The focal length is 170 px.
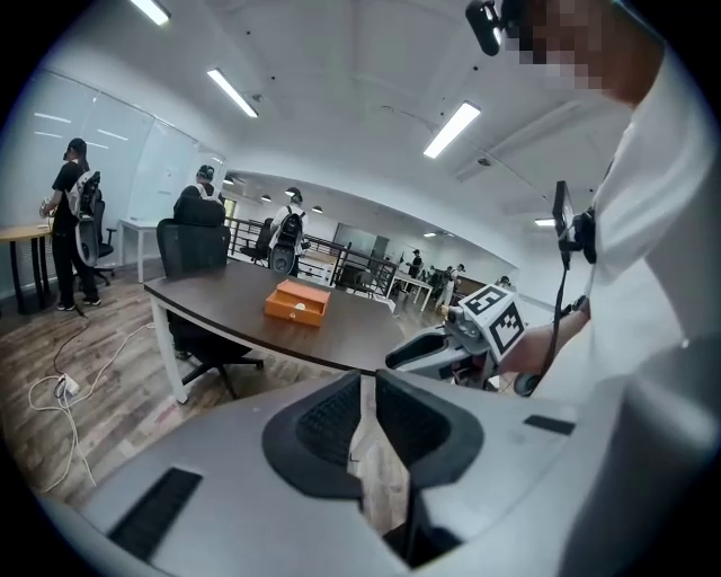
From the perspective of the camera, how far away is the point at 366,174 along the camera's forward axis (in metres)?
3.213

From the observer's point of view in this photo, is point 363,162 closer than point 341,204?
Yes

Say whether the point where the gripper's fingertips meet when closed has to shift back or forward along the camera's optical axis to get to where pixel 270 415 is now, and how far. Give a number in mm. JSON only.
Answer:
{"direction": "back", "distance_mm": 53}

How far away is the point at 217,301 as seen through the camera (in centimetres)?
56.2

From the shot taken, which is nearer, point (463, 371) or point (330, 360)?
point (463, 371)

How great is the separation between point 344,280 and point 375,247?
193.8 centimetres

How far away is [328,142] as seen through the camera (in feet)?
9.556

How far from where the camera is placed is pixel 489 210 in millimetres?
3470

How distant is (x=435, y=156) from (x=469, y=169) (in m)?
1.263

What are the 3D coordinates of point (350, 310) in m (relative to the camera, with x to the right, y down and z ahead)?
(-0.066, 0.129, 0.962)

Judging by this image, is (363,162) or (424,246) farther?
(424,246)

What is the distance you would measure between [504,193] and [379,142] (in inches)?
114.30

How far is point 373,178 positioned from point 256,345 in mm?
3784

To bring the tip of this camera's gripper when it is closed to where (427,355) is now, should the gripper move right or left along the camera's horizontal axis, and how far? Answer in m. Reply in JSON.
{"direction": "right", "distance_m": 0.087}

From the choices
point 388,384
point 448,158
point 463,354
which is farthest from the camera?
point 448,158

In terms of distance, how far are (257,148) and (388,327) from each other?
4759 millimetres

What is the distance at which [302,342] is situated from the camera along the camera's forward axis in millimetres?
552

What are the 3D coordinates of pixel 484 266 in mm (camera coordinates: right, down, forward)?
(3542, -623, 4290)

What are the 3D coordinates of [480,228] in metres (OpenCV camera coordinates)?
(2.923, -1.486, 3.602)

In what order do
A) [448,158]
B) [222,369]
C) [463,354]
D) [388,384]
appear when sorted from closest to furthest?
[388,384] < [463,354] < [222,369] < [448,158]

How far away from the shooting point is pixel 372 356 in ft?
1.973

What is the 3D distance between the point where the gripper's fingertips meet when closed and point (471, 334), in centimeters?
18.7

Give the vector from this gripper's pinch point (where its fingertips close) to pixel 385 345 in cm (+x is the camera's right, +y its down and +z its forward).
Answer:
(9.3, 19.5, 59.8)

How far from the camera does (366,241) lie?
4.922 meters

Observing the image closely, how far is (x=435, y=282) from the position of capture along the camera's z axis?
15.442 ft

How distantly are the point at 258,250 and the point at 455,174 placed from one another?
4533mm

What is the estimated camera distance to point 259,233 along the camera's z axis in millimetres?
3197
